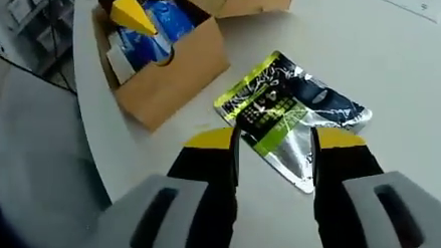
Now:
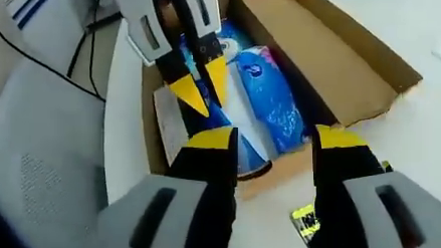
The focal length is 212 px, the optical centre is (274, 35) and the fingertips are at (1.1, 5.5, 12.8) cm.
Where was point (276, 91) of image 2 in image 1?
[179, 19]
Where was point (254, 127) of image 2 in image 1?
[167, 41]
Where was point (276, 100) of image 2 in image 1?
[180, 25]
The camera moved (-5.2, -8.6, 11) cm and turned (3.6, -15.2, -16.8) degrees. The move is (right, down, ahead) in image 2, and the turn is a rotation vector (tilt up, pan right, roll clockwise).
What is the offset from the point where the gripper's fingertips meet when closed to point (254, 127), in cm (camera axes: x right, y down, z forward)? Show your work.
Same point in image 1: (167, 41)
Lens distortion: too large to triangulate
Estimated depth: about 17.7 cm
Right of the camera: about -1.8 cm
Down from the camera: about 8.3 cm
Offset = (right, down, depth) - fingertips = (-1.8, 8.3, 17.7) - (1.1, 5.5, 12.8) = (-2.9, 2.8, 4.9) cm
Between the fingers? no
